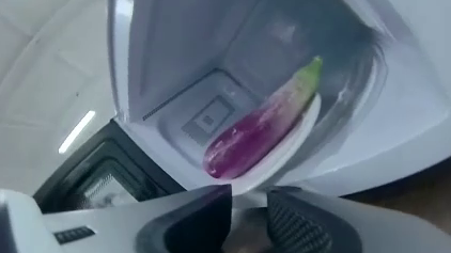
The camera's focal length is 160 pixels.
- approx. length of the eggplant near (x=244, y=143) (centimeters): 14
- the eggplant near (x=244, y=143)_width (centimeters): 4
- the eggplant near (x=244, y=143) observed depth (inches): 6
